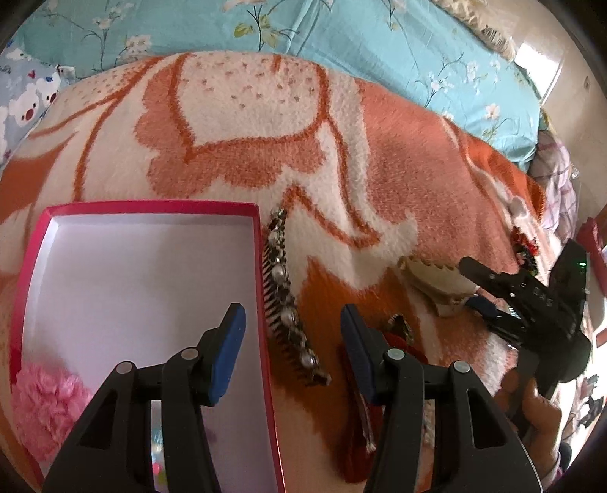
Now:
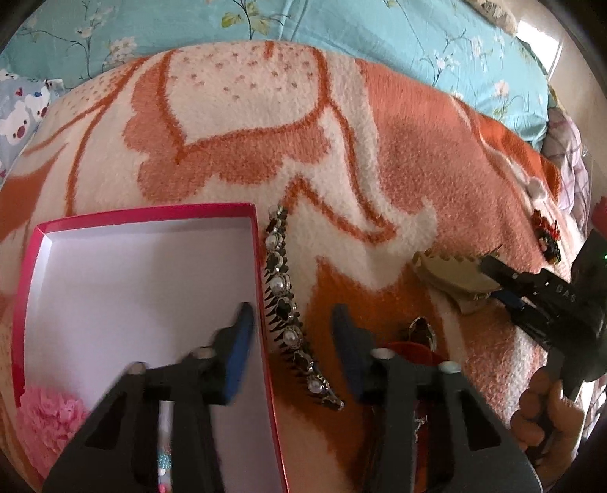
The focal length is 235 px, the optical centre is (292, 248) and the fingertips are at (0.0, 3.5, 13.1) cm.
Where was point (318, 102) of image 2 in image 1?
[317, 116]
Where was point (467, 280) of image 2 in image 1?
[446, 284]
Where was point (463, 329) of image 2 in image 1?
[439, 329]
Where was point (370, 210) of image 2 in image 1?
[357, 218]
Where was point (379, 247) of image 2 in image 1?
[363, 251]
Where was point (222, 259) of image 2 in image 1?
[225, 252]
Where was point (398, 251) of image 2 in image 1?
[380, 256]
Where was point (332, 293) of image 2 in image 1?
[321, 288]
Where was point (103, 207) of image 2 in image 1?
[112, 196]
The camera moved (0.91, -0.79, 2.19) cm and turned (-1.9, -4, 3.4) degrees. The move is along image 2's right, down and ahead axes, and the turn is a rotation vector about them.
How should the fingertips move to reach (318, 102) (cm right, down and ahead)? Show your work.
Same point in image 1: (317, 116)
Lens distortion: too large to triangulate
Depth: about 23.7 cm
Right of the camera: about 3.2 cm
Down from the camera: about -17.3 cm
From the fingertips = (right, down, depth) - fingertips = (3.2, -17.3, 23.7) - (0.0, 3.5, 13.1) = (3.2, -20.8, 10.6) cm
Between the fingers? no
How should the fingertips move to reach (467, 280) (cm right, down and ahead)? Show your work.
Same point in image 1: (446, 284)
Lens distortion: too large to triangulate
Depth: about 15.6 cm
Right of the camera: about 14.8 cm
Down from the camera: about 2.7 cm
From the fingertips = (right, down, depth) - fingertips = (14.8, 2.7, 15.6) - (0.0, 3.5, 13.1) = (14.8, -0.8, 2.5) cm
Between the fingers? no
